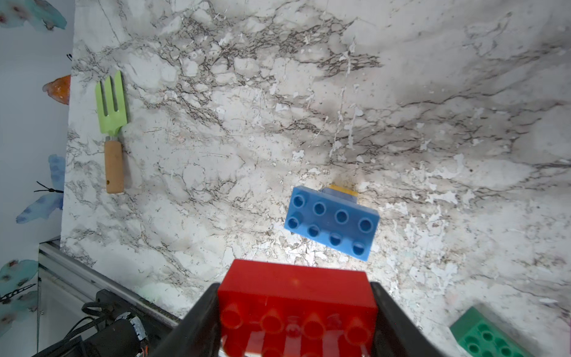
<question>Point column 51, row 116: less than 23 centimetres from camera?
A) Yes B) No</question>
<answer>B)</answer>
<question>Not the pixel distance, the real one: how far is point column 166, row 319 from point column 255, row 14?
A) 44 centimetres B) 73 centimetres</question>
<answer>A)</answer>
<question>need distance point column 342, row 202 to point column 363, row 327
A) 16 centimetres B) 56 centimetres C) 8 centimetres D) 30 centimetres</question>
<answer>C)</answer>
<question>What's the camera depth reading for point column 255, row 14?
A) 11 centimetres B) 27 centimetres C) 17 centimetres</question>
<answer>B)</answer>
